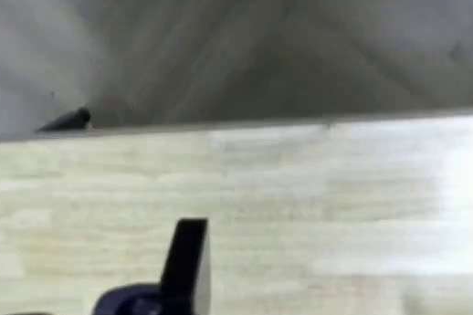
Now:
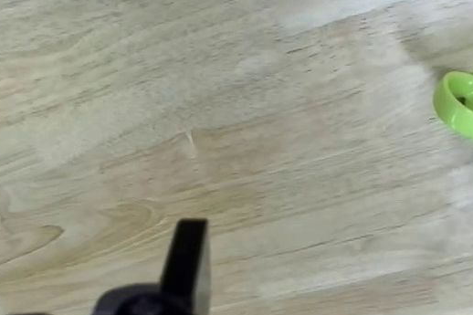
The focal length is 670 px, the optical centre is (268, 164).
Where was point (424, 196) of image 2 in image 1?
out of view
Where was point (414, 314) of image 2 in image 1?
out of view
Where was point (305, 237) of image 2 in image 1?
out of view
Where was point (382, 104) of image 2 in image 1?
out of view
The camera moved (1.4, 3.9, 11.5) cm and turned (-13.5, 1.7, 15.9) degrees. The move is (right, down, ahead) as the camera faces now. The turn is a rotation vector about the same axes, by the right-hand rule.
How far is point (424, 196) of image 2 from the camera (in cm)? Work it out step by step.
In image 1: out of view, so can't triangulate
Depth by eye ≈ 56.7 cm
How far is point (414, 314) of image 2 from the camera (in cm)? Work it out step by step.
In image 1: out of view, so can't triangulate
Depth by eye ≈ 65.2 cm
